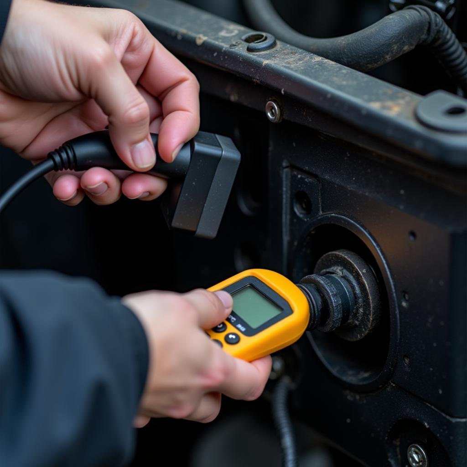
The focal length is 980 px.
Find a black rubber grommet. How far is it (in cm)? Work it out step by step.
Pixel: (327, 302)
Opposite edges: (317, 275), (335, 328)
Apparent size = √((335 - 317)² + (328 - 275)²) = 56 px
Physical size ≈ 3.6 cm
Distance = focal length · physical size / apparent size = 980 · 3.6 / 56 = 63.0 cm
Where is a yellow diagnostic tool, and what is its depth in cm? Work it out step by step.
Pixel: (260, 314)
Opposite edges: (222, 347), (295, 285)
Apparent size = √((295 - 222)² + (347 - 285)²) = 96 px
Physical size ≈ 6.0 cm
Distance = focal length · physical size / apparent size = 980 · 6.0 / 96 = 61.2 cm
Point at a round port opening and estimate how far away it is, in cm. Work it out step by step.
Pixel: (373, 345)
Opposite edges: (330, 215), (371, 389)
Apparent size = √((371 - 330)² + (389 - 215)²) = 179 px
Physical size ≈ 12.0 cm
Distance = focal length · physical size / apparent size = 980 · 12.0 / 179 = 65.7 cm
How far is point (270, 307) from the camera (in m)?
0.619
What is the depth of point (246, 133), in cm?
70.0
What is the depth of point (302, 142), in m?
0.637
